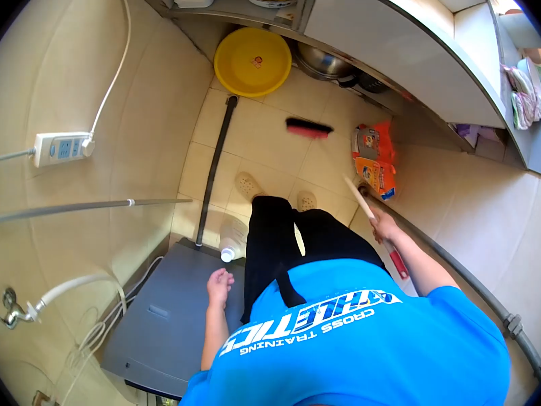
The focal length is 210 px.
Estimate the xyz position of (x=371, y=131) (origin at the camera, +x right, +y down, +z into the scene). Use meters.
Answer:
(0.445, -0.318, 0.802)

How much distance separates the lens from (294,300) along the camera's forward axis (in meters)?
0.288

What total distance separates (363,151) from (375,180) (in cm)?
16.3

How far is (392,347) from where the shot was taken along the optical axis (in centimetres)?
13.1

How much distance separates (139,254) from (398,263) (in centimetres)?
98.5

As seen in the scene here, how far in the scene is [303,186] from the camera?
3.536ft

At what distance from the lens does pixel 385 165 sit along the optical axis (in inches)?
29.53

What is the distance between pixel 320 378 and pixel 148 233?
99.7 centimetres

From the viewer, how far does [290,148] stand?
1034 mm

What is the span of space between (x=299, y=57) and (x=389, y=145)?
0.508m

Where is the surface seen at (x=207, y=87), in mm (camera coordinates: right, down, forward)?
(-326, -598, 924)

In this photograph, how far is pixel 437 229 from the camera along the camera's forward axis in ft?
1.699

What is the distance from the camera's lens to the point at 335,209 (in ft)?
3.625

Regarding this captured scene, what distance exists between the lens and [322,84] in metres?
0.935

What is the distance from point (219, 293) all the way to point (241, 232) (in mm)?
536

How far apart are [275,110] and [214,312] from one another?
3.061ft

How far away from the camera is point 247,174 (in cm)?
106.0

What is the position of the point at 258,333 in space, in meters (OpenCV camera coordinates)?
(-0.014, 0.152, 0.208)
